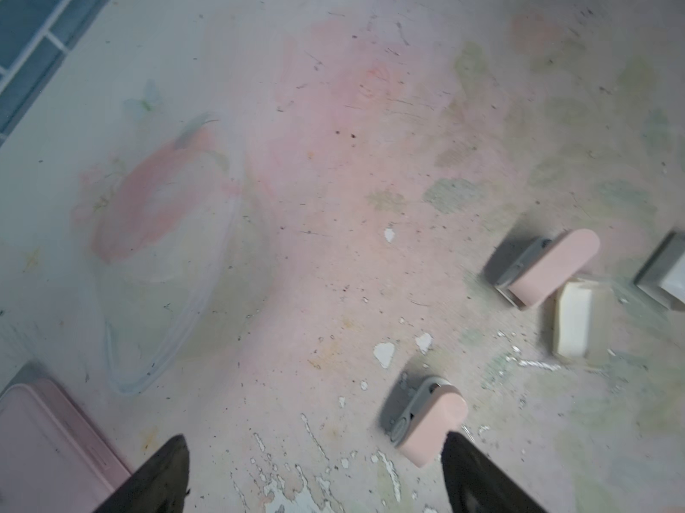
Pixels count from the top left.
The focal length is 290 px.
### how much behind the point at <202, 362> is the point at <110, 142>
How much farther the point at <110, 142> is than the point at <202, 362> from the camera: 4.0 cm.

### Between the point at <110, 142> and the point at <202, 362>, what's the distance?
distance from the point at <110, 142> to the point at <202, 362> is roughly 24.2 cm

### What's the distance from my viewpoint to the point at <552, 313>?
The point at <552, 313> lies at roughly 25.9 cm from the camera.

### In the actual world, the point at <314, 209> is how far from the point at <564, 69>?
Taking depth into account, the point at <314, 209> and the point at <564, 69> are 25.5 cm apart.

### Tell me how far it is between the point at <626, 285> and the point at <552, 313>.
The Euclidean distance from the point at <626, 285> to the point at <552, 313> measures 6.2 cm.

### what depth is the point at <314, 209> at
Looking through the camera, the point at <314, 209> is about 27.7 cm away.

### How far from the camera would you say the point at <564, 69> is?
From the viewpoint of this photo, the point at <564, 69> is 29.6 cm away.

